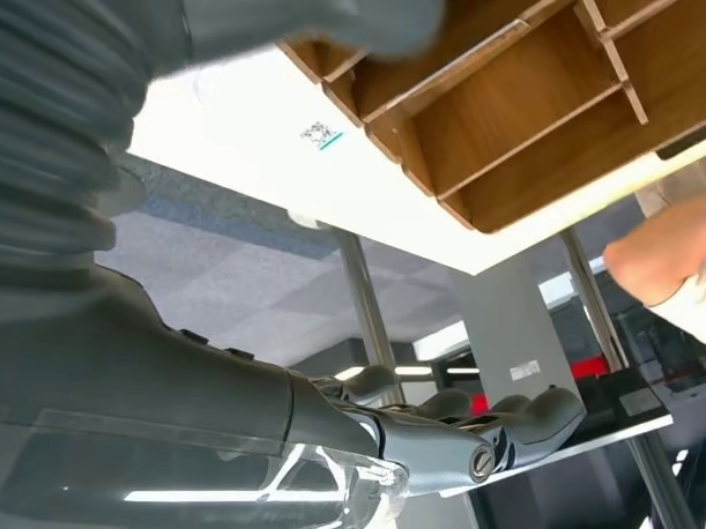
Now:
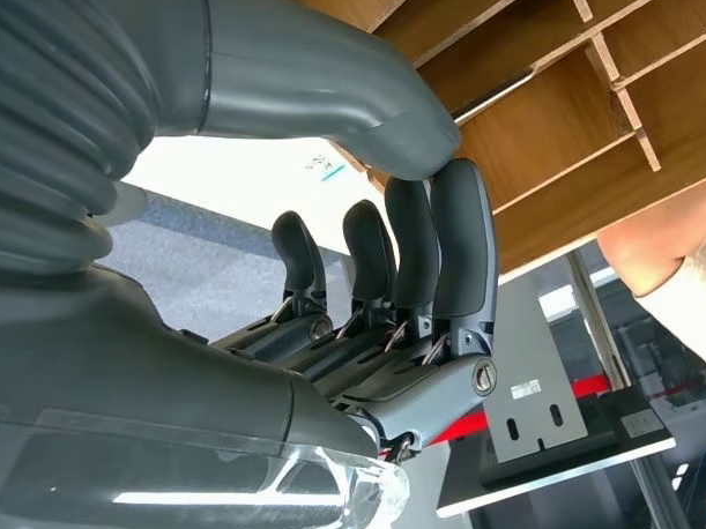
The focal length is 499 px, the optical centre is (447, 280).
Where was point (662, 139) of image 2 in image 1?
[649, 93]
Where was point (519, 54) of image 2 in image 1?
[508, 4]
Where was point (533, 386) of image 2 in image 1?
[532, 367]
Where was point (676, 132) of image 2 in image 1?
[663, 86]
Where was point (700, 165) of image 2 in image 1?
[686, 116]
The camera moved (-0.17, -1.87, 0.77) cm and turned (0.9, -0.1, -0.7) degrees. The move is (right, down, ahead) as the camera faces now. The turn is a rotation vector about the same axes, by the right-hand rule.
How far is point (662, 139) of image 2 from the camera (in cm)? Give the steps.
Same point in image 1: (649, 93)
Lens distortion: small
With the camera's turn undone = (649, 93) rotated by (-0.9, 0.1, 0.7) degrees = (651, 104)
Parallax in y = 104 - 139 = -35 px
Pixels from centre = 104 - 280 = -176 px
Depth = (focal length * move down - pixels from centre * move ahead) / parallax = (499 * (-1.87) - (-176) * 0.77) / (-35) = (-933.13 - (-135.52)) / (-35) = -797.61 / (-35) = 22.8 cm
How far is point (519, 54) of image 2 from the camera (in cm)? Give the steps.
Same point in image 1: (508, 4)
Lens distortion: small
With the camera's turn undone = (508, 4) rotated by (-0.9, 0.1, 0.7) degrees = (512, 15)
Parallax in y = 15 - 54 = -39 px
Pixels from centre = 15 - 280 = -265 px
Depth = (focal length * move down - pixels from centre * move ahead) / parallax = (499 * (-1.87) - (-265) * 0.77) / (-39) = (-933.13 - (-204.05)) / (-39) = -729.08 / (-39) = 18.7 cm
